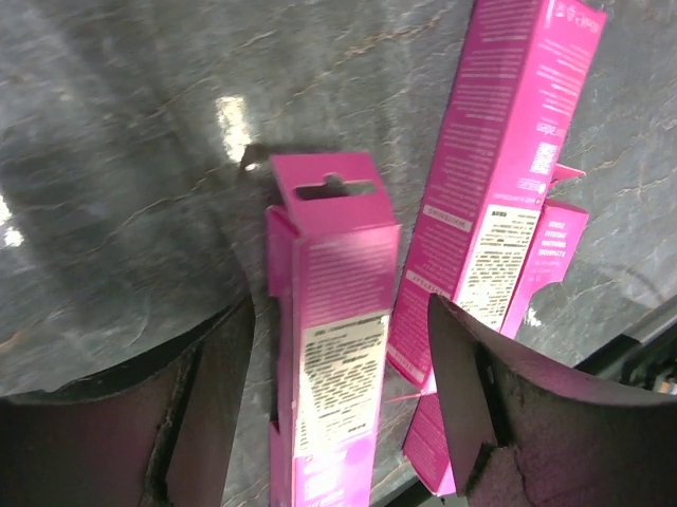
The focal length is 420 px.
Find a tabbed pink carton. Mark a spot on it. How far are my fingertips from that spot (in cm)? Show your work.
Where the fingertips would meet: at (339, 306), depth ~ 14.9 cm
Tabbed pink carton: at (530, 48), depth ~ 13.6 cm
Ahead = object depth - fingertip depth = 13.6 - 14.9 = -1.3 cm
Right of the fingertips ~ 6.3 cm
Down from the fingertips ~ -8.7 cm
Total distance = sqrt(ahead**2 + right**2 + down**2) = sqrt((-1.3)**2 + 6.3**2 + (-8.7)**2) = 10.8 cm
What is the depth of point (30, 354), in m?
0.120
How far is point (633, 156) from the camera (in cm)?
25.8
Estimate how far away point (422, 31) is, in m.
0.149
